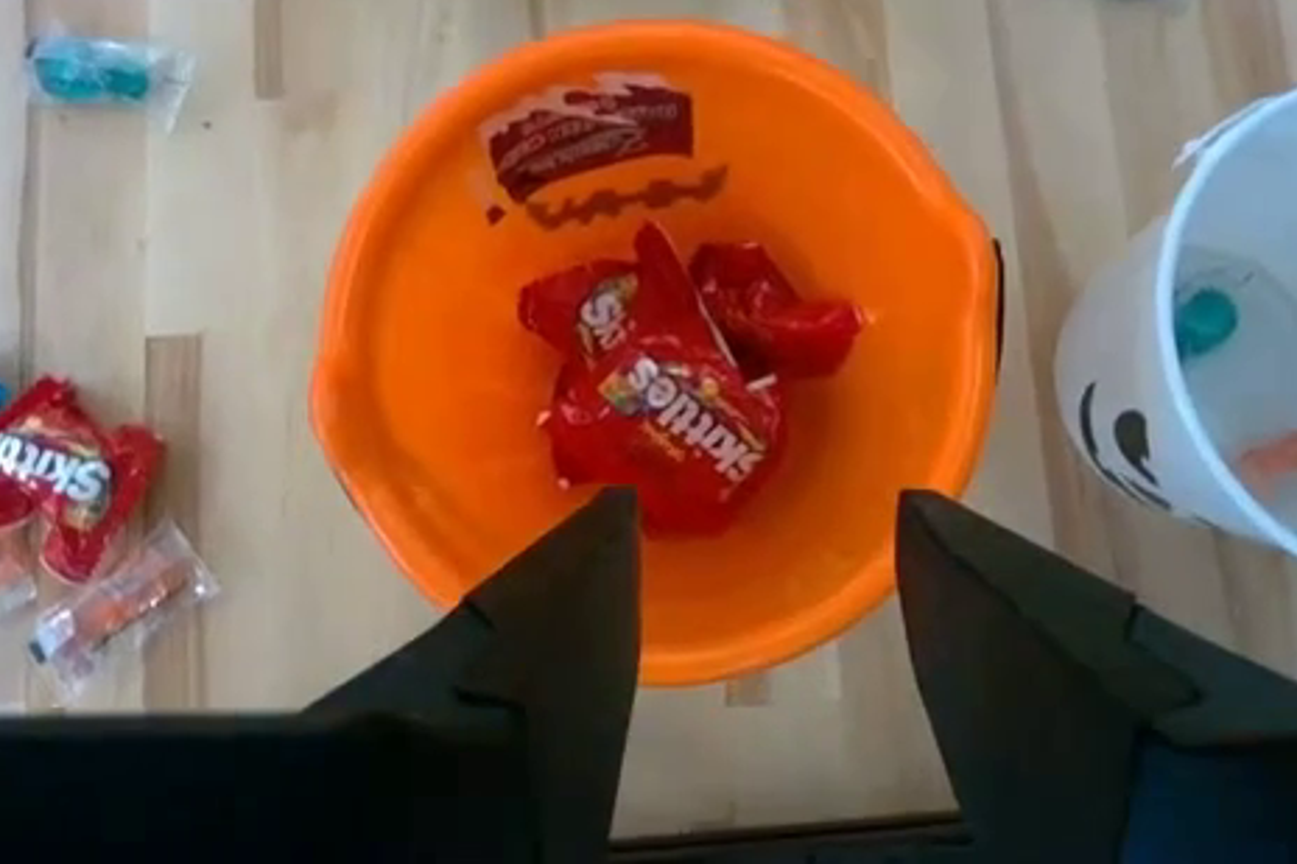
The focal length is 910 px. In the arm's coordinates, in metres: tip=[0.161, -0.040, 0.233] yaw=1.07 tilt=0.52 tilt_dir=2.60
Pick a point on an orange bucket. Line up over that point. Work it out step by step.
Orange bucket: pixel (798, 169)
Where the gripper would land: (710, 528)
Offset right in the picture ~ 0.025 m
Offset up in the picture ~ 0.104 m
Picture right, in the arm's axes = (cos(yaw), sin(yaw)) = (cos(1.07), sin(1.07)) = (0.480, 0.877)
Picture up, in the arm's axes = (-sin(yaw), cos(yaw)) = (-0.877, 0.480)
Move = offset right * picture right + offset up * picture up = 0.025 * (0.480, 0.877) + 0.104 * (-0.877, 0.480) = (-0.079, 0.072) m
Target = tip + move = (0.161, -0.040) + (-0.079, 0.072) = (0.082, 0.032) m
Distance to move = sqrt((-0.079)**2 + 0.072**2) = 0.107 m
Lined up before moving (within 0.02 m)? 0.107 >= 0.02, so no
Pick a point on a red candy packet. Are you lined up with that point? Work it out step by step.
Red candy packet: pixel (62, 471)
Where the gripper would land: (710, 528)
Offset right in the picture ~ -0.230 m
Offset up in the picture ~ 0.021 m
Picture right, in the arm's axes = (cos(yaw), sin(yaw)) = (cos(1.07), sin(1.07)) = (0.480, 0.877)
Picture up, in the arm's axes = (-sin(yaw), cos(yaw)) = (-0.877, 0.480)
Move = offset right * picture right + offset up * picture up = -0.230 * (0.480, 0.877) + 0.021 * (-0.877, 0.480) = (-0.129, -0.192) m
Target = tip + move = (0.161, -0.040) + (-0.129, -0.192) = (0.032, -0.232) m
Distance to move = sqrt((-0.129)**2 + (-0.192)**2) = 0.231 m
Lined up (within 0.02 m)? 0.231 >= 0.02, so no
